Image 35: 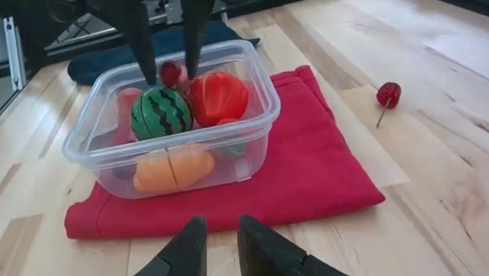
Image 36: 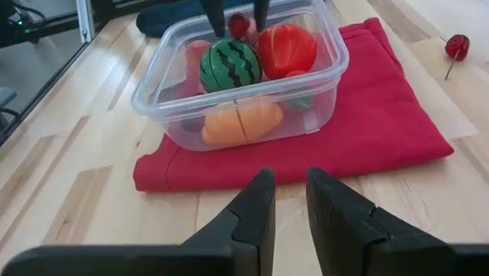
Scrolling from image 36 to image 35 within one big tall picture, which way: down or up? up
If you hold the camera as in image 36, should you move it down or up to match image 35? up
